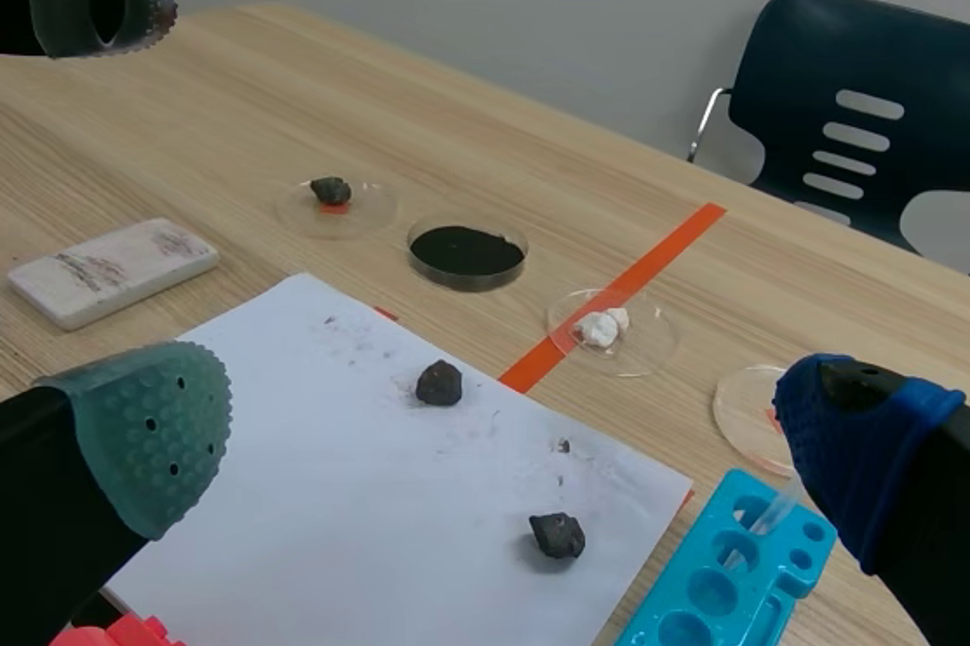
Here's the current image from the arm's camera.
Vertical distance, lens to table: 11.6 inches
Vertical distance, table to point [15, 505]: 8.9 inches
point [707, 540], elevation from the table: 2.9 inches
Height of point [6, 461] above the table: 9.1 inches
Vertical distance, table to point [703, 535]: 2.9 inches
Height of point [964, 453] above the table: 9.5 inches
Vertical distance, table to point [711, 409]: 0.0 inches
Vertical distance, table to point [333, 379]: 0.0 inches
